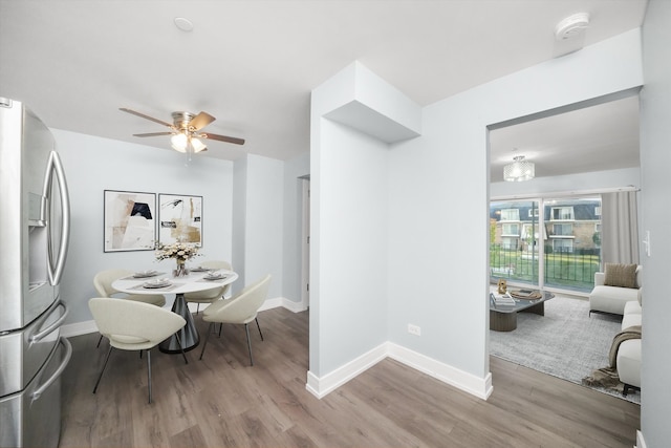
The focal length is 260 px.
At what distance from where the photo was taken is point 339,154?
224 cm

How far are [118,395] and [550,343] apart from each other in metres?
4.27

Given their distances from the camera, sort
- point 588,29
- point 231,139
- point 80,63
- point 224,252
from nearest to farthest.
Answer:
point 588,29 → point 80,63 → point 231,139 → point 224,252

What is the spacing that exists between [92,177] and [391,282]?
385 centimetres

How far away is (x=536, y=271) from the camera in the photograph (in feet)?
19.3

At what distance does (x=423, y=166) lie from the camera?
2.49 metres

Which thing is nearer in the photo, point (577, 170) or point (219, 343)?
point (219, 343)

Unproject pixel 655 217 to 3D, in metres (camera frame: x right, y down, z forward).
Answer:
(1.54, -0.03, 1.26)

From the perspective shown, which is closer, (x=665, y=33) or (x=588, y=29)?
(x=665, y=33)

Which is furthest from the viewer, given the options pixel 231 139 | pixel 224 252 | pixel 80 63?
pixel 224 252

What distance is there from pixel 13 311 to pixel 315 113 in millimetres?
2057

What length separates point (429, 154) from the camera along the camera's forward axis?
2445 mm

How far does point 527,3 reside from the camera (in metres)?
1.39

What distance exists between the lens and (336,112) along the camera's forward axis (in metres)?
2.07

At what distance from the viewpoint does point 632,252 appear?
4633 mm

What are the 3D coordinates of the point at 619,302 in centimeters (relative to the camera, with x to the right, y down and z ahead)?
(409, 113, 377)

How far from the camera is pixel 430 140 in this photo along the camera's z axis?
2.45m

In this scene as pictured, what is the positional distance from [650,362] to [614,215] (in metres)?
5.01

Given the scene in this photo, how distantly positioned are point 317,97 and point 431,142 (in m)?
1.12

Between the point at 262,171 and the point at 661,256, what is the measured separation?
4196 millimetres

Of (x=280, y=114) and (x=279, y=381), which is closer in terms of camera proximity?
(x=279, y=381)

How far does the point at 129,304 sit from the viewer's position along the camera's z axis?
6.18ft

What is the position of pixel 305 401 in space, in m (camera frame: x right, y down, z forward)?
(-0.23, 1.35, 1.99)
